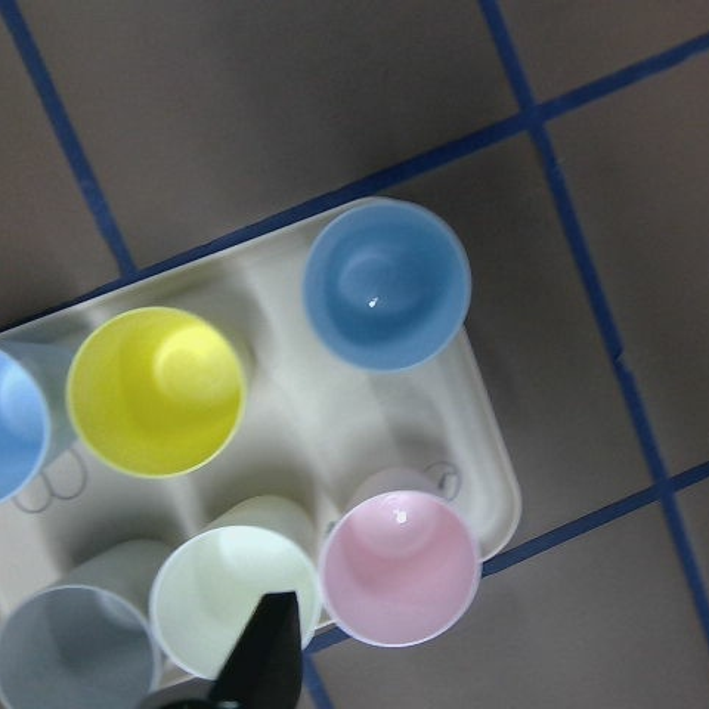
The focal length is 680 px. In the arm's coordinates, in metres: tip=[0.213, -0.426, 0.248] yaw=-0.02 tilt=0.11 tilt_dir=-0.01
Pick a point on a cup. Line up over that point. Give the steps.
Cup: pixel (74, 649)
Going straight down, the gripper lands at: (428, 415)
Gap right in the picture ≈ -0.188 m
Gap up in the picture ≈ -0.111 m
Picture right, in the arm's axes = (cos(yaw), sin(yaw)) = (cos(-0.02), sin(-0.02)) = (1.000, -0.020)
Picture up, in the arm's axes = (-sin(yaw), cos(yaw)) = (0.020, 1.000)
Move = gap right × picture right + gap up × picture up = -0.188 × (1.000, -0.020) + (-0.111) × (0.020, 1.000) = (-0.190, -0.107) m
Target = tip + move = (0.213, -0.426) + (-0.190, -0.107) = (0.023, -0.533) m
Distance to move = √((-0.190)² + (-0.107)²) = 0.218 m
Lined up before the move (within 0.02 m)? 0.218 ≥ 0.02, so no
